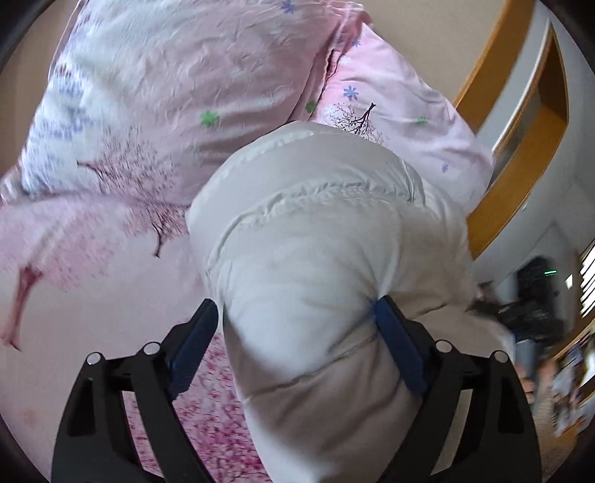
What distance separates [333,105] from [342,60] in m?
0.091

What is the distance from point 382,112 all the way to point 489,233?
168.4 cm

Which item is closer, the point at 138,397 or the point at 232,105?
the point at 138,397

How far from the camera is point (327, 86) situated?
311 millimetres

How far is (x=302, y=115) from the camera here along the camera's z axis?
331 millimetres

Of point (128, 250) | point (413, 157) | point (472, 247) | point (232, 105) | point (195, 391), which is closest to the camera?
point (195, 391)

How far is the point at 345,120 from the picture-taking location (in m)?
0.319

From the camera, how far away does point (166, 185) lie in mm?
242

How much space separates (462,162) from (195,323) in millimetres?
521

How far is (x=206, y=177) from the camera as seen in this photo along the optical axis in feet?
0.861

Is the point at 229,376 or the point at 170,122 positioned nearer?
the point at 229,376

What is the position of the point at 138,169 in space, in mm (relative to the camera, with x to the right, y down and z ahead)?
(-187, -87, 212)

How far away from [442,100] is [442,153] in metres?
0.107

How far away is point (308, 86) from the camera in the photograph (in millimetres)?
306

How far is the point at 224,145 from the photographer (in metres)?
0.257

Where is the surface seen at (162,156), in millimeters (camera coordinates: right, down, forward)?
(-156, -101, 220)

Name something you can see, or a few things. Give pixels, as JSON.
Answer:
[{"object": "pink blossom-print sheet", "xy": [73, 260]}]

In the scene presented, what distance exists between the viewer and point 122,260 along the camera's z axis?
0.634 ft
